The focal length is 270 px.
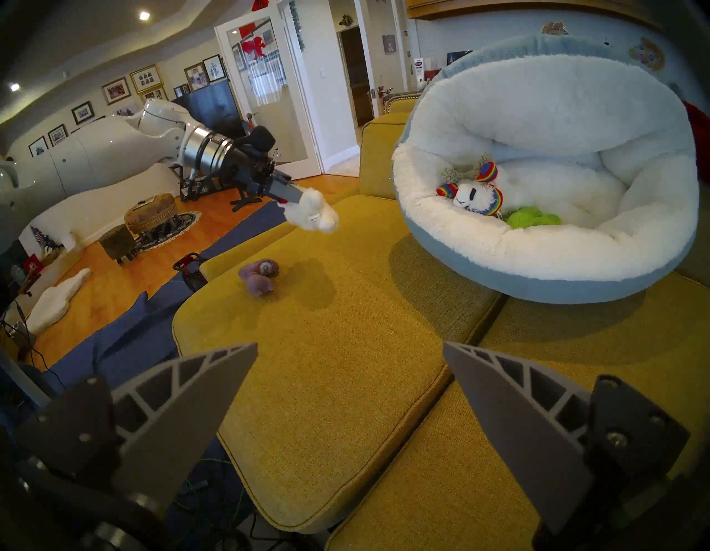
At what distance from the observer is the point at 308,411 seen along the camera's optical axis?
1.153 feet

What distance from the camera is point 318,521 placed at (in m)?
0.28

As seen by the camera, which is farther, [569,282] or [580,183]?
[580,183]

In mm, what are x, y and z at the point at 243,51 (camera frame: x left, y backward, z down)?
(1286, -2827, -2642)

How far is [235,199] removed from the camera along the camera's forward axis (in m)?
3.46

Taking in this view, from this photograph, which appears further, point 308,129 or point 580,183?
point 308,129

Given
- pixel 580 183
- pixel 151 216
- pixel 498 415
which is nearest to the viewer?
pixel 498 415

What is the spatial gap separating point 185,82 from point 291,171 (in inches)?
99.47

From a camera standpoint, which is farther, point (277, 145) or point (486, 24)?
point (277, 145)

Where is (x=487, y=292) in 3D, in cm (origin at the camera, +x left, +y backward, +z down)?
(-24.1, -46.2, 3.7)

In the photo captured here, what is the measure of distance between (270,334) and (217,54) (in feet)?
15.88

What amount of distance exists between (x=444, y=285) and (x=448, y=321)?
0.235ft

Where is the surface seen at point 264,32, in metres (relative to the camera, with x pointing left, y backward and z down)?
(0.977, -2.621, -2.705)

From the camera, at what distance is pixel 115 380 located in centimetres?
132.6

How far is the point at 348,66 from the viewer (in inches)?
158.85

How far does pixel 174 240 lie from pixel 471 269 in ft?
10.73

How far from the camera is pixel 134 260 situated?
2.67 metres

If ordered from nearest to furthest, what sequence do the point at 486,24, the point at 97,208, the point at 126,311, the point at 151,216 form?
the point at 486,24 → the point at 126,311 → the point at 151,216 → the point at 97,208

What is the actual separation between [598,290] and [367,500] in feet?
1.21

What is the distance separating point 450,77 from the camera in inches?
14.19

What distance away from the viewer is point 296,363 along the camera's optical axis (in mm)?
405

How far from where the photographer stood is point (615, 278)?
263 millimetres

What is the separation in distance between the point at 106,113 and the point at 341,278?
5.14 metres
